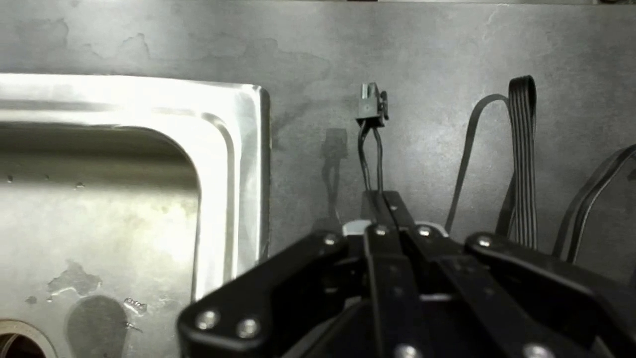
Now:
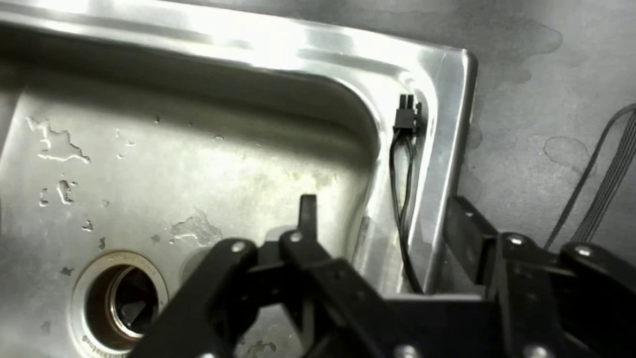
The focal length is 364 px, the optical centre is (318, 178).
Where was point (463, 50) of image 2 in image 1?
[254, 86]
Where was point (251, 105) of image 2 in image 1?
[100, 152]
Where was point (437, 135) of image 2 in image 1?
[243, 165]
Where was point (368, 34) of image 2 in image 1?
[170, 82]
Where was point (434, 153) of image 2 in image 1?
[242, 181]
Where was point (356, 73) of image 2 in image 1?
[165, 120]
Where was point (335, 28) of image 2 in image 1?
[139, 80]
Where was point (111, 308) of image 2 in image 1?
out of view
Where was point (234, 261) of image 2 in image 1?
on the gripper
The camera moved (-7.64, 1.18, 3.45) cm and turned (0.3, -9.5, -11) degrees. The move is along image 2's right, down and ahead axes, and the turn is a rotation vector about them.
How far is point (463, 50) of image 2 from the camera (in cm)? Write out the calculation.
Same point in image 1: (254, 86)
Lens distortion: small
With the camera's turn undone = (254, 86) rotated by (-0.3, 9.5, 11) degrees = (333, 84)
Parallax in x = 333 - 463 = -130 px
Pixels from centre = 333 - 318 = 15 px
Depth = (focal length * move right - pixels from centre * move ahead) / parallax = (364 * (-7.64) - 15 * 3.45) / (-130) = (-2780.96 - 51.75) / (-130) = -2832.71 / (-130) = 21.8 cm
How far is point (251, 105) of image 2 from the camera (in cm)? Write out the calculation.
Same point in image 1: (100, 152)
Lens distortion: small
With the camera's turn undone = (100, 152) rotated by (-0.3, 9.5, 11) degrees = (183, 123)
Parallax in x = 183 - 251 = -68 px
Pixels from centre = 183 - 318 = -135 px
Depth = (focal length * move right - pixels from centre * move ahead) / parallax = (364 * (-7.64) - (-135) * 3.45) / (-68) = (-2780.96 - (-465.75)) / (-68) = -2315.21 / (-68) = 34.0 cm
